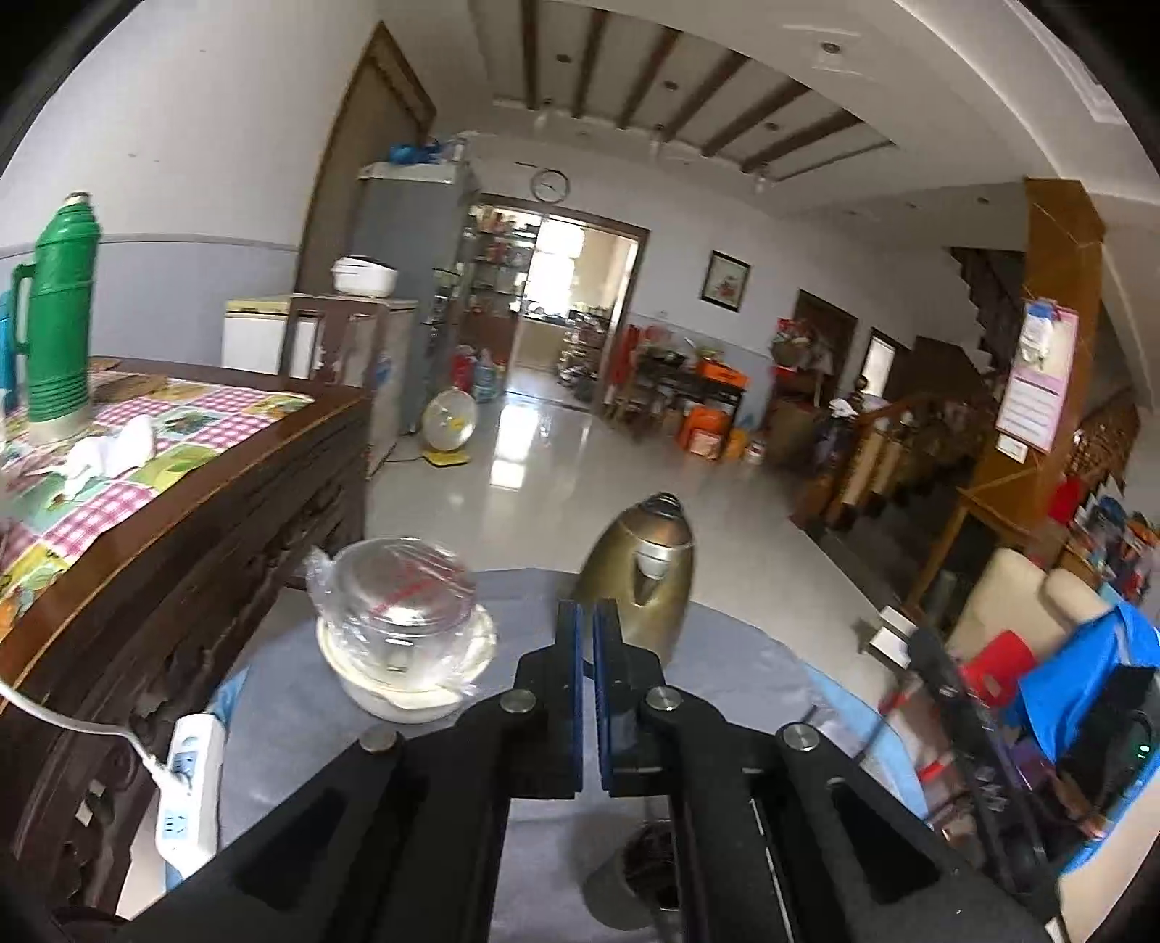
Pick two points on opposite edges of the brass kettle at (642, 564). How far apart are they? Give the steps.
Physical size ≈ 12.4 cm
Opposite edges: (599, 538), (689, 592)
Size in pixels = sqrt((689 - 599)^2 + (592 - 538)^2) = 105 px
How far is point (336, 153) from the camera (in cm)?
157.2
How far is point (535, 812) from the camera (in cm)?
34.0
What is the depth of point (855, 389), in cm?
268.6
